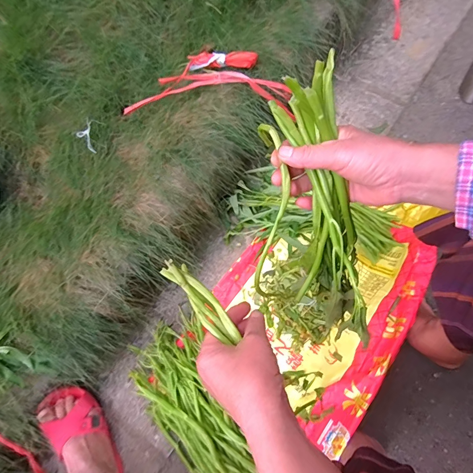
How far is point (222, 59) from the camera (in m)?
0.763
